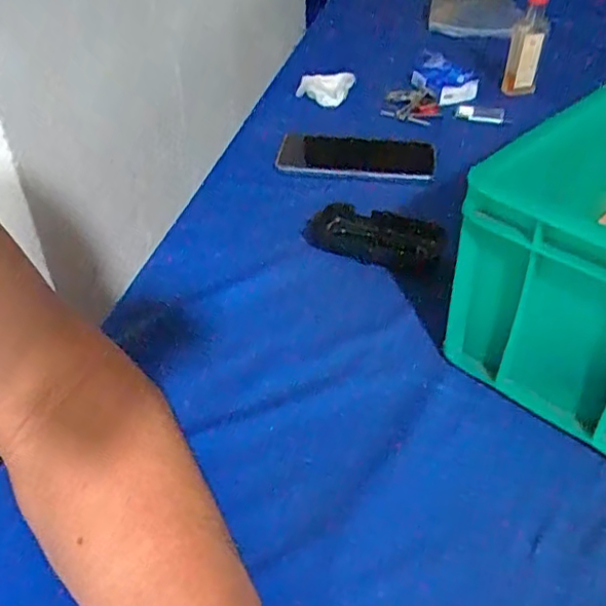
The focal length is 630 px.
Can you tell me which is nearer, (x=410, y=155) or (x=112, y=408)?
(x=112, y=408)

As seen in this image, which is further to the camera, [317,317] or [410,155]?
[410,155]

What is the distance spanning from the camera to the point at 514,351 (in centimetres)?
40.9

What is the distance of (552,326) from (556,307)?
0.016 metres

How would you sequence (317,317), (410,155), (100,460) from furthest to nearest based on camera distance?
(410,155) → (317,317) → (100,460)

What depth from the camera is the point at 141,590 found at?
0.273 meters

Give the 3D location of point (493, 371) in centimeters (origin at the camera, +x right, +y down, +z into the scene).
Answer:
(13.0, 4.6, 43.0)

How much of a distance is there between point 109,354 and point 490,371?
0.816 ft

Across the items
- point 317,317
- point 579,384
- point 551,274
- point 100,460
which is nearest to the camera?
point 100,460

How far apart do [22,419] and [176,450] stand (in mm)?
78

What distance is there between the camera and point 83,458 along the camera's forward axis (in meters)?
0.310

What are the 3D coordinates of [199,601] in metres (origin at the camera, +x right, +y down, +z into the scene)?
(-0.044, 0.127, 0.269)

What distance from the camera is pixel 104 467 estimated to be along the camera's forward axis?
30.6 cm

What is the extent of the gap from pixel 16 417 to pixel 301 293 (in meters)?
0.275

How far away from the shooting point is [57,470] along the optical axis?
31.3cm

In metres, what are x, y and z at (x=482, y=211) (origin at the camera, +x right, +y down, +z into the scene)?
(0.102, -0.052, 0.360)

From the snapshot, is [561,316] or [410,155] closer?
[561,316]

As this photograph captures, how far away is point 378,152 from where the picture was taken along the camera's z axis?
68.4 cm

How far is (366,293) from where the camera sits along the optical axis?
1.674ft

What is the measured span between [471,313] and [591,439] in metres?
0.105

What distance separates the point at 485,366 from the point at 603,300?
10.8 cm

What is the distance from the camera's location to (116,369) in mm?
350

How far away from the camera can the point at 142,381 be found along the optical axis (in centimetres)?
35.7
